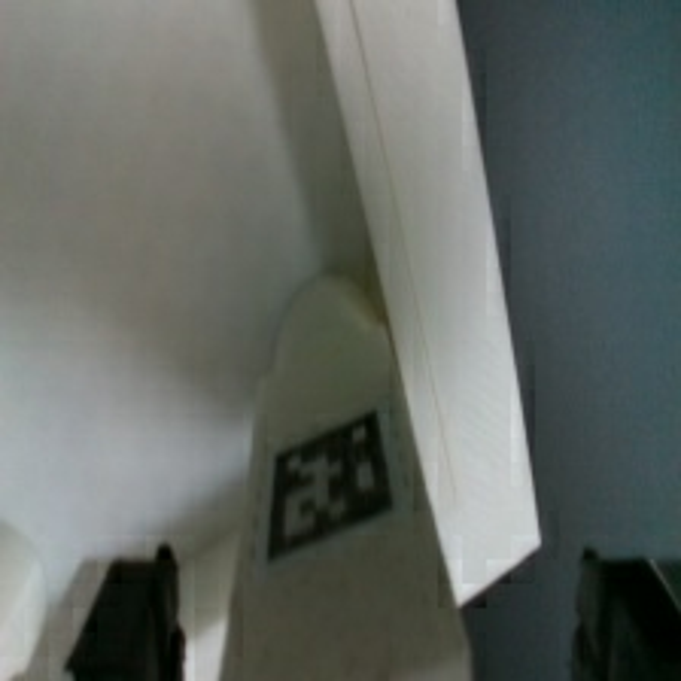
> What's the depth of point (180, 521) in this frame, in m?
0.149 m
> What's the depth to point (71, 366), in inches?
5.3 in
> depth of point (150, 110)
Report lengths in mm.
123 mm
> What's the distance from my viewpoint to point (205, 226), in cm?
13.1 cm
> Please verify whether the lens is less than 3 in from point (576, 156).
no
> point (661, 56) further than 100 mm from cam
yes
